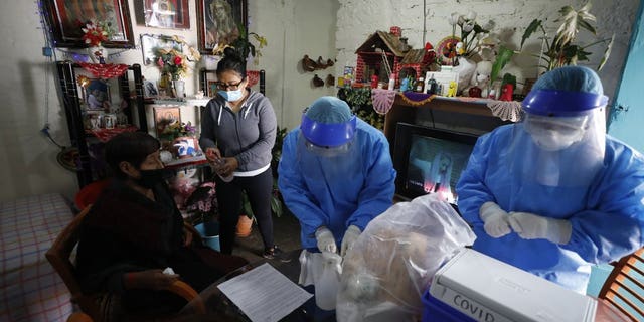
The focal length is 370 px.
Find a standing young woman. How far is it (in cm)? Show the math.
Pixel: (239, 151)
Endpoints: (229, 48), (264, 256)
Apparent size = √((264 - 229)² + (256 - 48)²) = 211 px
Actual size ≈ 159.0 cm
Distance from the camera = focal length × actual size / apparent size = 370 × 159.0 / 211 = 278.8 cm
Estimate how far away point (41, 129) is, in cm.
311.3
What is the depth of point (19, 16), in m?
2.859
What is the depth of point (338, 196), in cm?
183.1
